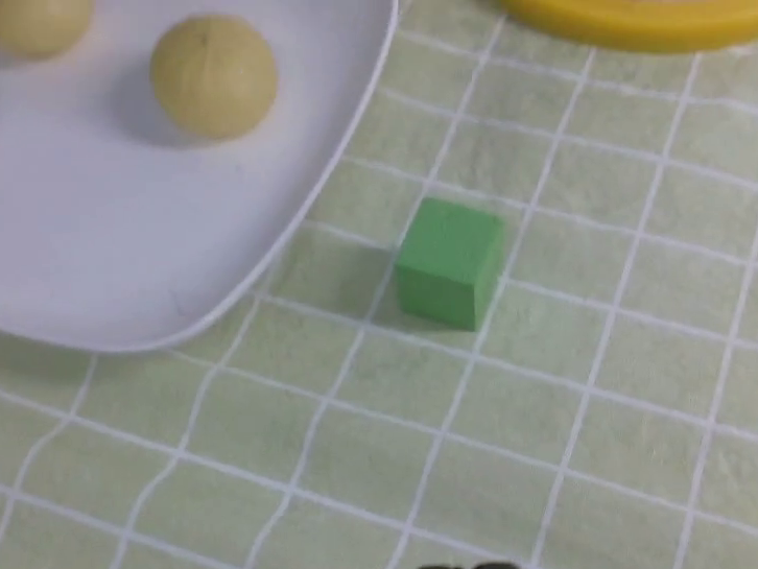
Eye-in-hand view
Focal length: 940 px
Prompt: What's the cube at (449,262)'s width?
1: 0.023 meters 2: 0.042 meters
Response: 2

